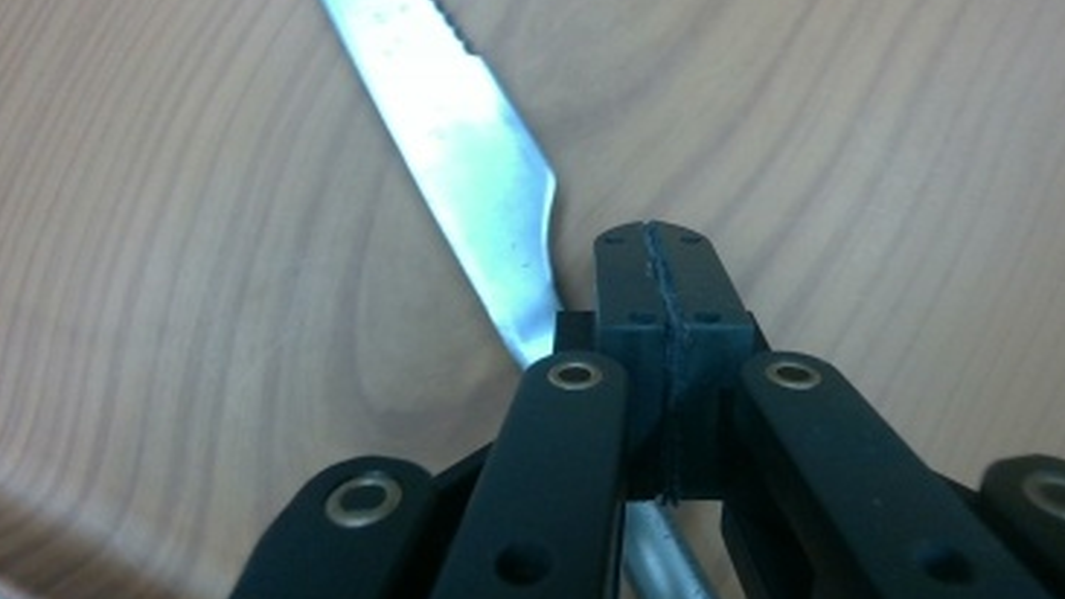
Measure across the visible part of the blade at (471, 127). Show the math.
Physical size ≈ 2.1 cm
Edges: (408, 163), (510, 107)
Size in pixels = √((510 - 408)² + (163 - 107)²) = 116 px
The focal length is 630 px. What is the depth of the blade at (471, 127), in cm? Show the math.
Depth = focal length · physical size / size in pixels = 630 · 2.1 / 116 = 11.4 cm
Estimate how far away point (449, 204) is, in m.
0.112
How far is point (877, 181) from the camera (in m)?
0.115
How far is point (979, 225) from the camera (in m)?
0.115
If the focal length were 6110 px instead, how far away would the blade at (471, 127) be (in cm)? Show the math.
Depth = focal length · physical size / size in pixels = 6110 · 2.1 / 116 = 110.6 cm
